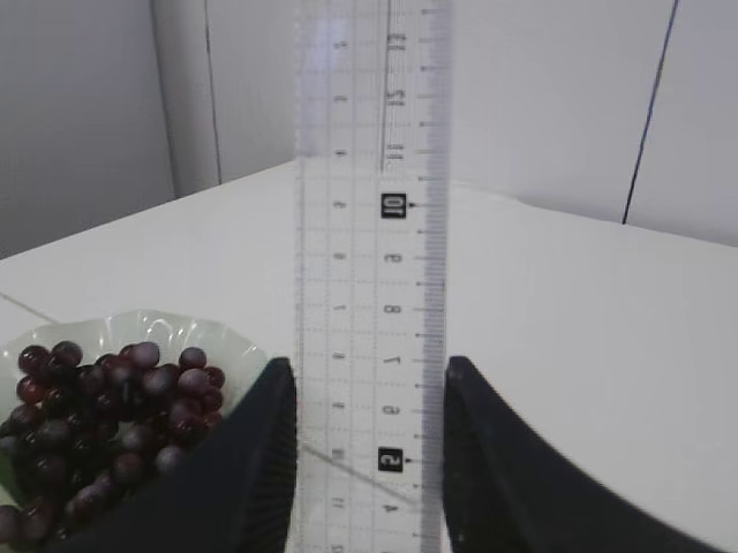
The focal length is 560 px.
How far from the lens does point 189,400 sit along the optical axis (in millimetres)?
367

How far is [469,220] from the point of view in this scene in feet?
2.633

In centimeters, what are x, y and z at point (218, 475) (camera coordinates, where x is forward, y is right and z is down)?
(7.6, -2.0, 2.9)

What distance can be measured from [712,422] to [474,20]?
0.627m

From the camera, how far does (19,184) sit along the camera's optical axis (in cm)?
110.7

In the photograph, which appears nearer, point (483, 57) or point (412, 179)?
point (412, 179)

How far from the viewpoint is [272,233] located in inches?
29.27

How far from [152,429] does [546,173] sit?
0.679 meters

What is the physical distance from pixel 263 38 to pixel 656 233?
0.756 meters

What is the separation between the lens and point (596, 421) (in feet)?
1.401

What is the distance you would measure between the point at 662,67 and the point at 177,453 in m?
0.707

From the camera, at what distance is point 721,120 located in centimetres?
70.2

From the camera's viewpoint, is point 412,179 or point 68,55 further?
point 68,55

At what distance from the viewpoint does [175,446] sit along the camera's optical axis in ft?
1.110

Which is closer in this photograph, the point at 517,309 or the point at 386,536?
the point at 386,536

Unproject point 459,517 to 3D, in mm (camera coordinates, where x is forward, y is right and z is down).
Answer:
(99, 15, 46)

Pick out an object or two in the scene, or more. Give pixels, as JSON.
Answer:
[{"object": "clear ruler", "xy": [371, 230]}]

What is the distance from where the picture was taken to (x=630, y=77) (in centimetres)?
74.1
